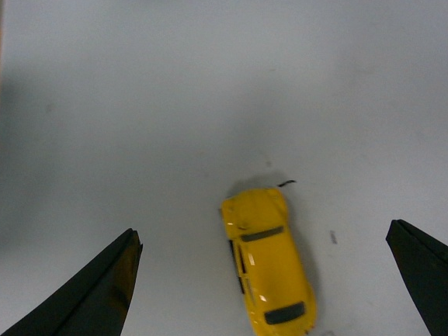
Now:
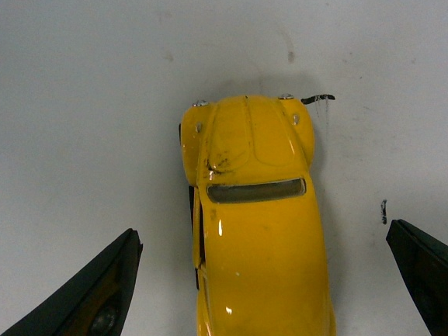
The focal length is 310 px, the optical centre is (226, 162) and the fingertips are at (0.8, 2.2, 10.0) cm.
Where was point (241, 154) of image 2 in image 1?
[253, 218]
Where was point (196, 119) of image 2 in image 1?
[228, 205]
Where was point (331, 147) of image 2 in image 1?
[298, 207]
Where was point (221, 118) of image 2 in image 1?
[240, 203]
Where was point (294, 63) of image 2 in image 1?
[271, 167]
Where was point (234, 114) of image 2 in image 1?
[246, 200]
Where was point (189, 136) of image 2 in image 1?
[226, 214]
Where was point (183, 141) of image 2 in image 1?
[224, 217]
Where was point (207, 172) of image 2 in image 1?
[238, 230]
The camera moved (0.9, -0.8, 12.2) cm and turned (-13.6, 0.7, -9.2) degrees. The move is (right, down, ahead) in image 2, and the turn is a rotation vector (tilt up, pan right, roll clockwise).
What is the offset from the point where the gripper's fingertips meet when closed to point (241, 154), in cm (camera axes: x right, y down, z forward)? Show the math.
In image 1: (253, 218)
Lens distortion: small
With the camera's turn undone = (253, 218) rotated by (13.6, -0.7, 9.2) degrees = (246, 147)
Shift in y = 147 - 154 = -7 px, too small to triangulate
Depth ≈ 9.9 cm
Right of the camera = (x - centre x) × depth / focal length = (241 - 226) × 9.9 / 310 = 0.5 cm
Down from the camera = (y - centre y) × depth / focal length = (154 - 162) × 9.9 / 310 = -0.3 cm
Offset = (right, down, depth) - fingertips = (0.5, -0.3, 9.9) - (0.8, 2.2, 10.0) = (-0.3, -2.5, -0.1) cm
Would the fingertips close on that exact spot? no
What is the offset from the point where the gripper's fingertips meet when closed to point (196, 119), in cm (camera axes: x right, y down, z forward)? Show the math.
In image 1: (228, 205)
Lens distortion: small, but the point shifts too little to triangulate reliably
Depth ≈ 10.6 cm
Right of the camera = (x - centre x) × depth / focal length = (196 - 226) × 10.6 / 310 = -1.0 cm
Down from the camera = (y - centre y) × depth / focal length = (119 - 162) × 10.6 / 310 = -1.5 cm
Offset = (right, down, depth) - fingertips = (-1.0, -1.5, 10.6) - (0.8, 2.2, 10.0) = (-1.8, -3.7, 0.6) cm
Would the fingertips close on that exact spot? no
